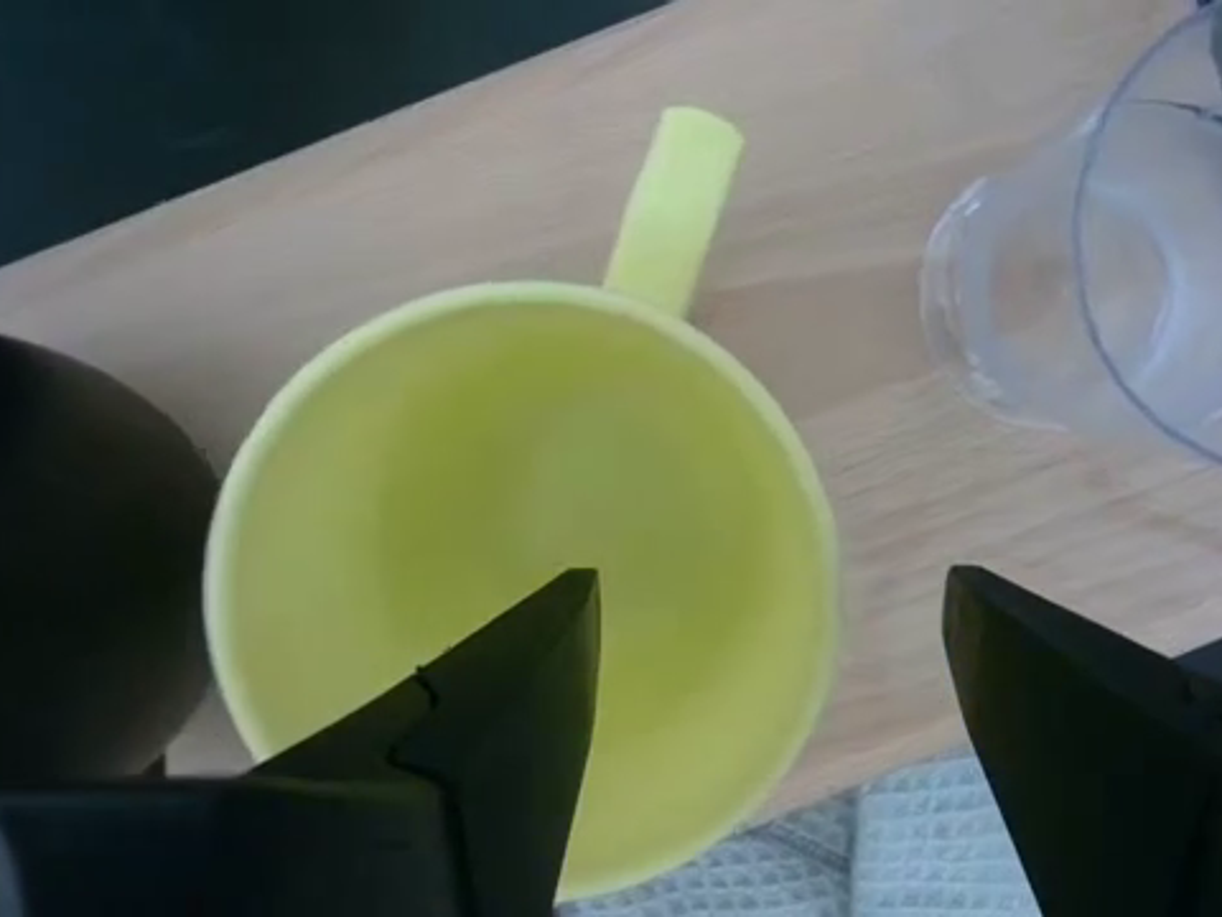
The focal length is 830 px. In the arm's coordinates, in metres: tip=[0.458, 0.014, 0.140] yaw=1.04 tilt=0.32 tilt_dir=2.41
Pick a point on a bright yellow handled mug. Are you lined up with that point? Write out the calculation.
Bright yellow handled mug: pixel (528, 434)
Going straight down, the gripper lands at: (719, 532)
Error right in the picture ≈ -0.041 m
Error up in the picture ≈ 0.024 m
Picture right, in the arm's axes = (cos(yaw), sin(yaw)) = (cos(1.04), sin(1.04)) = (0.506, 0.862)
Picture up, in the arm's axes = (-sin(yaw), cos(yaw)) = (-0.862, 0.506)
Move = error right × picture right + error up × picture up = -0.041 × (0.506, 0.862) + 0.024 × (-0.862, 0.506) = (-0.041, -0.023) m
Goal = tip + move = (0.458, 0.014) + (-0.041, -0.023) = (0.417, -0.009) m
Length of the move = √((-0.041)² + (-0.023)²) = 0.047 m
Lined up (within 0.02 m)? 0.047 ≥ 0.02, so no
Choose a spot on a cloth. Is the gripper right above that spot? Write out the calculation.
Cloth: pixel (894, 852)
Going straight down, the gripper lands at: (719, 532)
Error right in the picture ≈ 0.051 m
Error up in the picture ≈ -0.092 m
Picture right, in the arm's axes = (cos(yaw), sin(yaw)) = (cos(1.04), sin(1.04)) = (0.506, 0.862)
Picture up, in the arm's axes = (-sin(yaw), cos(yaw)) = (-0.862, 0.506)
Move = error right × picture right + error up × picture up = 0.051 × (0.506, 0.862) + (-0.092) × (-0.862, 0.506) = (0.105, -0.003) m
Goal = tip + move = (0.458, 0.014) + (0.105, -0.003) = (0.563, 0.011) m
Length of the move = √(0.105² + (-0.003)²) = 0.105 m
Lined up (within 0.02 m)? 0.105 ≥ 0.02, so no
